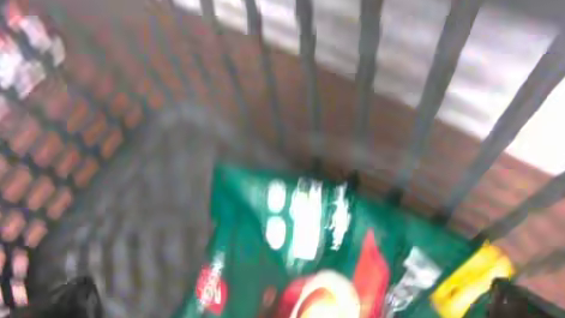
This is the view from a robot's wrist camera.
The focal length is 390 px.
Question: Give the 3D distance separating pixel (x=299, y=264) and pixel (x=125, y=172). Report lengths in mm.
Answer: About 213 millimeters

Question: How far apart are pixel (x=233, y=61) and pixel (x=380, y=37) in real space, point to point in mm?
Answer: About 129 millimeters

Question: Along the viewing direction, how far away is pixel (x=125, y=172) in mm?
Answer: About 386 millimeters

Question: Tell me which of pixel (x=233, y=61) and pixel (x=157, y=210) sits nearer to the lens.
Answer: Pixel (x=233, y=61)

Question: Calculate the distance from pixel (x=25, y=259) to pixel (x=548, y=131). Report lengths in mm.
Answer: About 396 millimeters

